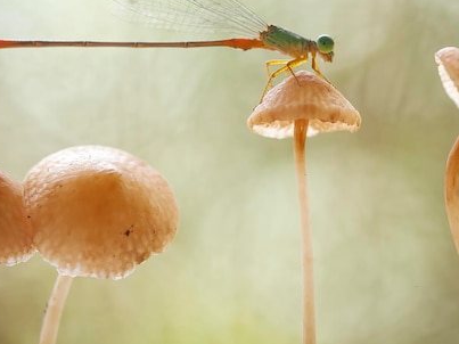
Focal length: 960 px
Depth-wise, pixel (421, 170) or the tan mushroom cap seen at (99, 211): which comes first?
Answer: the tan mushroom cap seen at (99, 211)
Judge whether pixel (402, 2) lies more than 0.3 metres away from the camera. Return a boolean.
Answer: false
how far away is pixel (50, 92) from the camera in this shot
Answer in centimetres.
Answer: 12.2 centimetres
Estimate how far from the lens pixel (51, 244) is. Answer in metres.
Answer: 0.093 metres
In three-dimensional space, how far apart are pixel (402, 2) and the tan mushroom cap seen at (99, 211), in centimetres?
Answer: 4.8 centimetres
